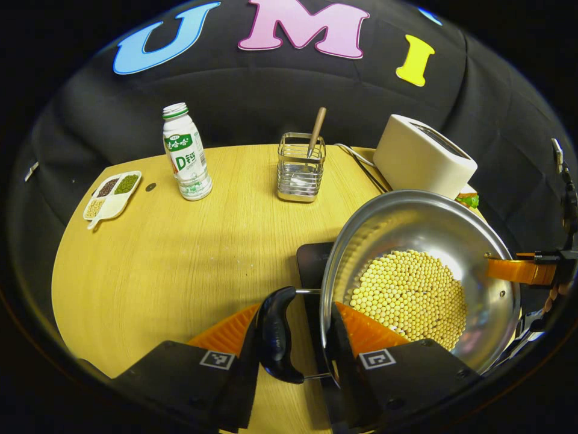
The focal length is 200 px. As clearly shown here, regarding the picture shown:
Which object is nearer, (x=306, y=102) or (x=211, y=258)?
(x=211, y=258)

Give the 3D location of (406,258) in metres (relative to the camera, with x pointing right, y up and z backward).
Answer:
(0.148, -0.060, -0.207)

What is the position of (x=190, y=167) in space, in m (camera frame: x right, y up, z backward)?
(-0.167, 0.095, -0.287)

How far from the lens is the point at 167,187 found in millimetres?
370

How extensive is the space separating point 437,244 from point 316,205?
221 millimetres

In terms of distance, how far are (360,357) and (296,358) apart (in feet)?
0.53

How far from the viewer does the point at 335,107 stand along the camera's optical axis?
503 mm

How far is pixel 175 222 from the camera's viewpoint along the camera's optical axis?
0.31m

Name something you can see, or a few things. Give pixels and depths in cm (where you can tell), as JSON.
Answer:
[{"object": "pot", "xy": [421, 271], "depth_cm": 19.4}, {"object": "worktop", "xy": [162, 265], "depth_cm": 24.6}, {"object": "wire holder", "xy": [299, 167]}, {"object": "white bottle", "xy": [185, 152], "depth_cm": 26.1}]

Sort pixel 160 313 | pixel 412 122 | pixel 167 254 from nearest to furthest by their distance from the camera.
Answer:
pixel 160 313 → pixel 167 254 → pixel 412 122

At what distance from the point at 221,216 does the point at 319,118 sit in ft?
0.89

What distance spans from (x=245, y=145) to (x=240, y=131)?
6.5cm

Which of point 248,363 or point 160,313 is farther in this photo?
point 160,313

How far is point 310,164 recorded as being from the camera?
0.30m

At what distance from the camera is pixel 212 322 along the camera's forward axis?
0.647 feet

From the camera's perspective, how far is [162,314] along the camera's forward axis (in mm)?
192

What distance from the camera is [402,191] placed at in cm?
18.3

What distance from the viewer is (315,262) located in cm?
20.8
